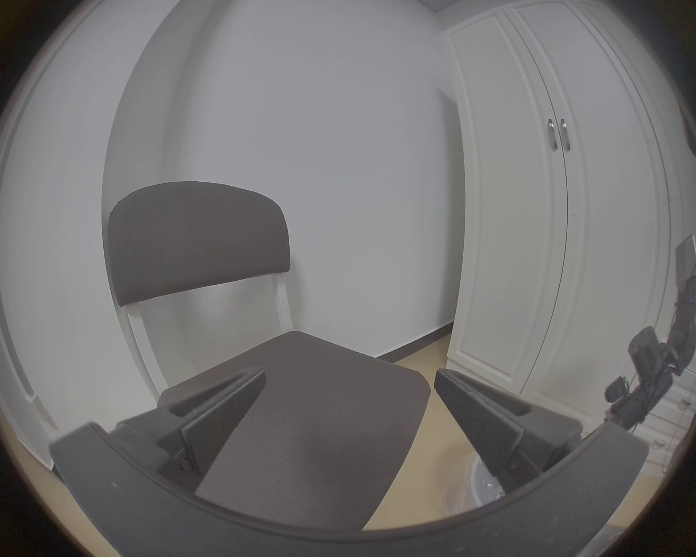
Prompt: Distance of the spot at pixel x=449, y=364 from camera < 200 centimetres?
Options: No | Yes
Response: Yes

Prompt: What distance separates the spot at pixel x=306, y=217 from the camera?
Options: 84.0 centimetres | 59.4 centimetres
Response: 59.4 centimetres

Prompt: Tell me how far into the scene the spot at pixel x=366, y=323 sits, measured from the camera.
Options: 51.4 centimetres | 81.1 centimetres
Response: 81.1 centimetres

